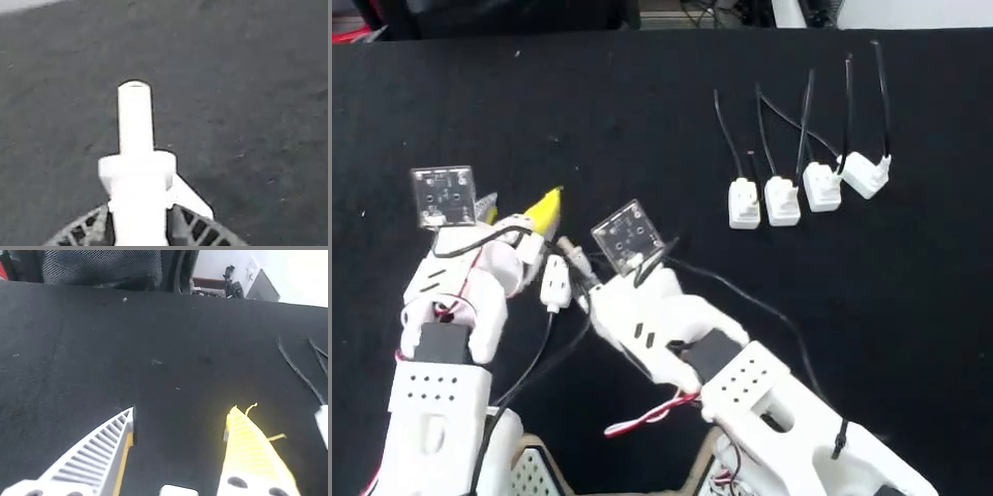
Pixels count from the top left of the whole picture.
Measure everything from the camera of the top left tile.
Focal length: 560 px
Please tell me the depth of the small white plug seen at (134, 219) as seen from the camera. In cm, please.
About 11.8 centimetres.
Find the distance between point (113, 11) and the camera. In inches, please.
About 10.8 inches.
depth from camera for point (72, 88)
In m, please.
About 0.255 metres.
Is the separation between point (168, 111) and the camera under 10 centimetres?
No.
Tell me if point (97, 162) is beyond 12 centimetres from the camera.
Yes.
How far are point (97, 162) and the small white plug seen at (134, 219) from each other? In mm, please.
About 119 millimetres.
